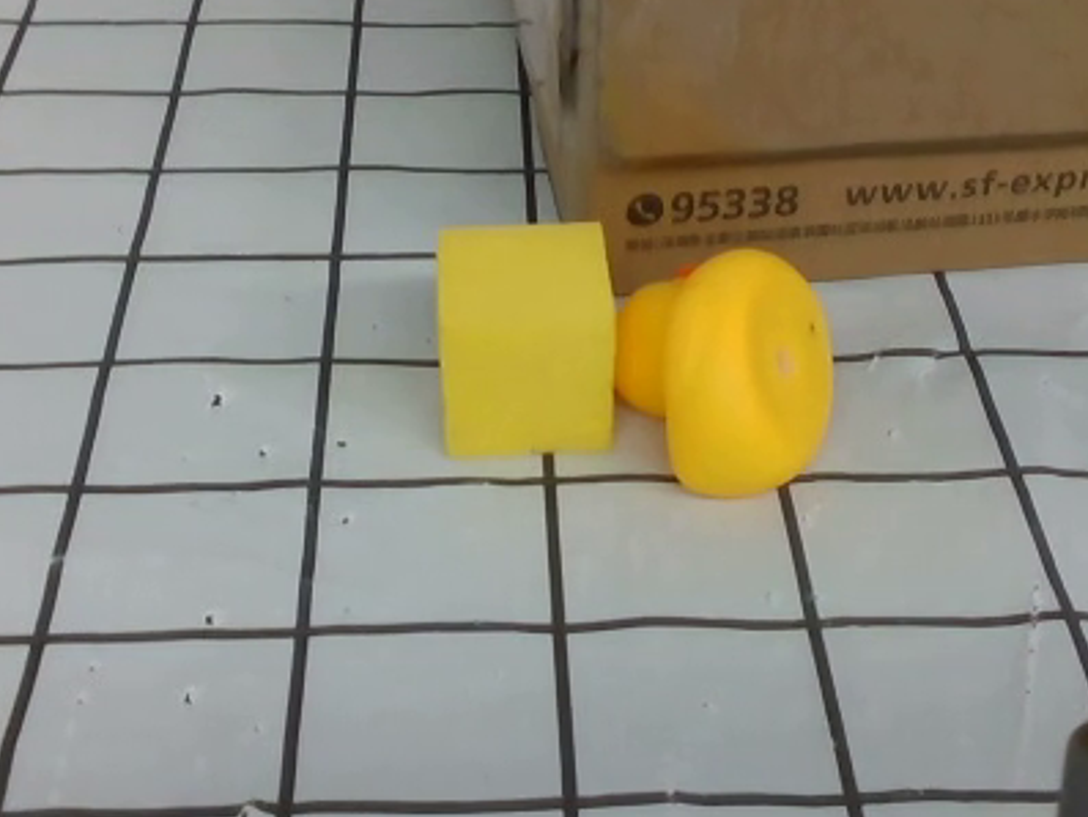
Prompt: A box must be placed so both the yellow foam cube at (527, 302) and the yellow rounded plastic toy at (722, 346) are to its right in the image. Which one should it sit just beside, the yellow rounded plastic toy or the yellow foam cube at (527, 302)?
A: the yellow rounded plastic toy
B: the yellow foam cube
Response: B

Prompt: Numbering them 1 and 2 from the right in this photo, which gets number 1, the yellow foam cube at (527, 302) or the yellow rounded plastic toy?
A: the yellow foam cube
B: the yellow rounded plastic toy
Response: B

